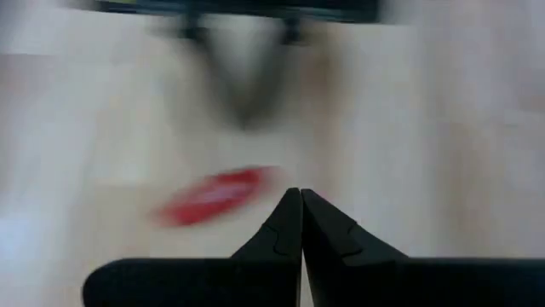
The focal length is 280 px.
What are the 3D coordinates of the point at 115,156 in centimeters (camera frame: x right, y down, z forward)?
(-12.1, 0.1, 20.6)

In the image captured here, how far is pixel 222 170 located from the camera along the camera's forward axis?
20.0cm

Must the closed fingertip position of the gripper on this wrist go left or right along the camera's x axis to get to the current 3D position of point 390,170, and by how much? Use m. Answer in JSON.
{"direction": "right", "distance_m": 0.071}

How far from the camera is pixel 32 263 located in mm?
186

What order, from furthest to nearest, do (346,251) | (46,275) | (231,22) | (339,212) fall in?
(231,22), (46,275), (339,212), (346,251)

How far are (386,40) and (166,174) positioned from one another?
206 mm

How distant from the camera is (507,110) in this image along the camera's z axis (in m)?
0.21

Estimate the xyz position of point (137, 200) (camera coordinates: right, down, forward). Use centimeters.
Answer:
(-9.9, 3.3, 19.6)

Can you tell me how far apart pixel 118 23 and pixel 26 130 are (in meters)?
0.12

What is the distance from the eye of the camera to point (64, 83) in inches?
8.92

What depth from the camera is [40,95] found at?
0.735 feet

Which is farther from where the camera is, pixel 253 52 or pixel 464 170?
pixel 253 52

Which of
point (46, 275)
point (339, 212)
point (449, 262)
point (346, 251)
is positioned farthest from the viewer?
point (46, 275)

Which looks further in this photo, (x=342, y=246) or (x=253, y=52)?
(x=253, y=52)

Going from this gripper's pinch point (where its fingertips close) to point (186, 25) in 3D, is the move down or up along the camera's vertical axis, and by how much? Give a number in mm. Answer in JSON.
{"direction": "up", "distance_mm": 97}

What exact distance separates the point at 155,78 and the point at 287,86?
10.8 cm

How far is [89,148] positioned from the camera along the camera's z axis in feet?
0.69

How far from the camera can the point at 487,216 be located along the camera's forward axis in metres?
0.18

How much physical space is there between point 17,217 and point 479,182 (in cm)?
32.9

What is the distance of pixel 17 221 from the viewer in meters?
0.19

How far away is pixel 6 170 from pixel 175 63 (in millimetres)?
150

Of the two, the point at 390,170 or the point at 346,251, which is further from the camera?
the point at 390,170

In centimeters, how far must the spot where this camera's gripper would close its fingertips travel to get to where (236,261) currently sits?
7.6

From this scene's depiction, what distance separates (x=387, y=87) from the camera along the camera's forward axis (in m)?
0.22

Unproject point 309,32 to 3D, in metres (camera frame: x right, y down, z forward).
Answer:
(0.029, -0.103, 0.233)

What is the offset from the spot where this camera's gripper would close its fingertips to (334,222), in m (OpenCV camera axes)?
(0.005, 0.000, -0.034)

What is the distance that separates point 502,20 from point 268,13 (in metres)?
0.20
